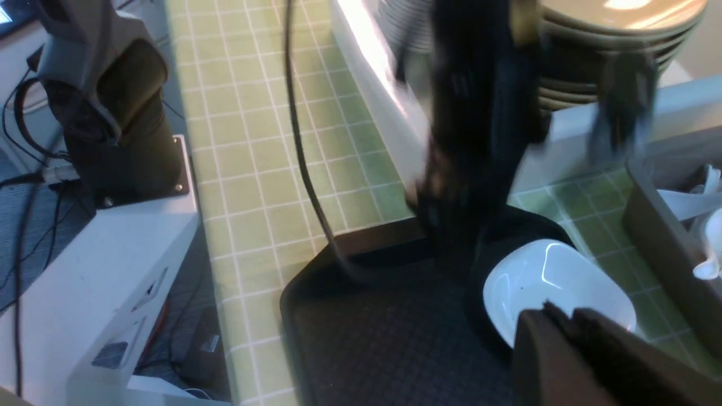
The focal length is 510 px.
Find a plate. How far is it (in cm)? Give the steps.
Position in the image: (545, 272)
Edge pixels: (483, 299), (613, 281)
Size in pixels = sqrt((613 - 483)**2 + (299 - 281)**2) = 131 px
Actual size ~ 12.3 cm
Distance = focal length * actual size / size in pixels = 510 * 12.3 / 131 = 47.9 cm
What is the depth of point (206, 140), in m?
0.545
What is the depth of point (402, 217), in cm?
51.5
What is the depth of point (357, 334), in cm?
44.5
